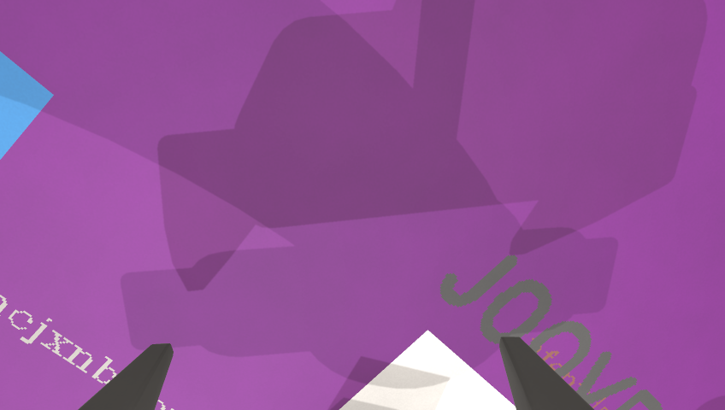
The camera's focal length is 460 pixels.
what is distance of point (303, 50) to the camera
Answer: Somewhere near 14.4cm.
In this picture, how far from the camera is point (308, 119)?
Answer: 15.1cm from the camera.
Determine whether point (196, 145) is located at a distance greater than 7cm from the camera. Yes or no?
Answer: yes
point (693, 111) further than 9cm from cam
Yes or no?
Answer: yes
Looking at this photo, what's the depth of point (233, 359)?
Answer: Roughly 17.5cm from the viewpoint.
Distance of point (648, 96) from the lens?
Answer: I'd estimate 15.8cm.
